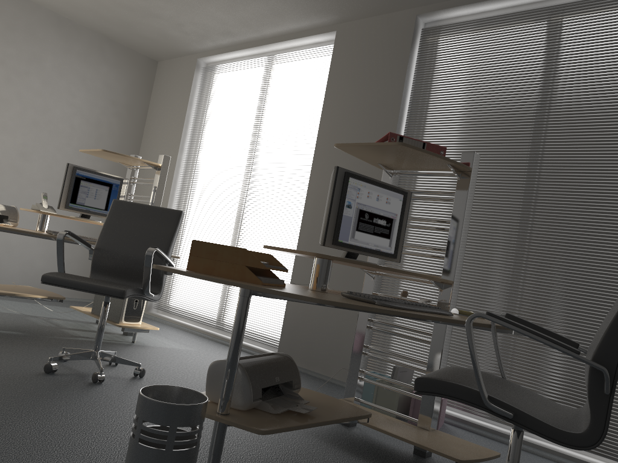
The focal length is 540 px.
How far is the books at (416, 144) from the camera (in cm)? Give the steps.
Edges: (381, 137), (446, 150)
Physical size ≈ 34.1 cm
Apparent size = sqrt((446 - 381)^2 + (150 - 137)^2) = 66 px
Distance = focal length * physical size / apparent size = 540 * 34.1 / 66 = 279.0 cm
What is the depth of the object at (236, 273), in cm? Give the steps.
Edges: (188, 263), (283, 280)
Physical size ≈ 36.5 cm
Apparent size = sqrt((283 - 188)^2 + (280 - 263)^2) = 97 px
Distance = focal length * physical size / apparent size = 540 * 36.5 / 97 = 203.2 cm
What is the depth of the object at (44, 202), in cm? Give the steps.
Edges: (31, 208), (55, 208)
Physical size ≈ 18.9 cm
Apparent size = 55 - 31 = 24 px
Distance = focal length * physical size / apparent size = 540 * 18.9 / 24 = 425.2 cm
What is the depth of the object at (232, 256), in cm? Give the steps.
Edges: (189, 251), (286, 267)
Physical size ≈ 37.0 cm
Apparent size = sqrt((286 - 189)^2 + (267 - 251)^2) = 98 px
Distance = focal length * physical size / apparent size = 540 * 37.0 / 98 = 203.9 cm
